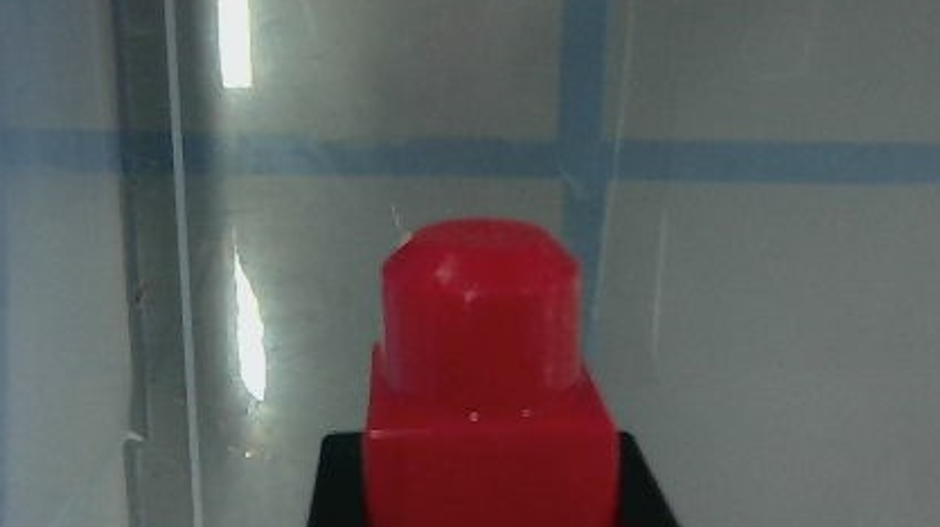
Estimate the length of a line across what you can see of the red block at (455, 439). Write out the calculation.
Actual span ≈ 3.1 cm
Endpoints: (366, 439), (616, 439)
Span in the image = 616 - 366 = 250 px
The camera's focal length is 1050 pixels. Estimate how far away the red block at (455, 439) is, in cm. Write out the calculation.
Distance = focal length × actual span / span in the image = 1050 × 3.1 / 250 = 13.0 cm
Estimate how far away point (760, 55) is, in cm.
23.3
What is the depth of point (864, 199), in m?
0.241
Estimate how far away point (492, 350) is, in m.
0.130
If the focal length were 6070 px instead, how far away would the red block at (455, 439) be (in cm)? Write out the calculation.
Distance = focal length × actual span / span in the image = 6070 × 3.1 / 250 = 75.3 cm
